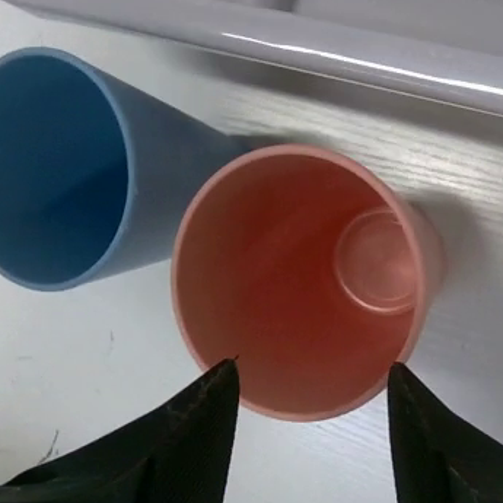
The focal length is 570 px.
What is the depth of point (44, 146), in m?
0.241
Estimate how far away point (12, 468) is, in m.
0.407
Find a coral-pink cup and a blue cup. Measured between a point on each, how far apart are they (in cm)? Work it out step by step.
Coral-pink cup: pixel (292, 285), depth ≈ 25.4 cm
Blue cup: pixel (41, 159), depth ≈ 24.3 cm
Gap in the image plane ≈ 11.9 cm
Depth gap = 25.4 - 24.3 = 1.1 cm
Total distance = √(gap in the image plane² + depth gap²) = √(11.9² + 1.1²) = 12.0 cm
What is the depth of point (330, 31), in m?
0.177
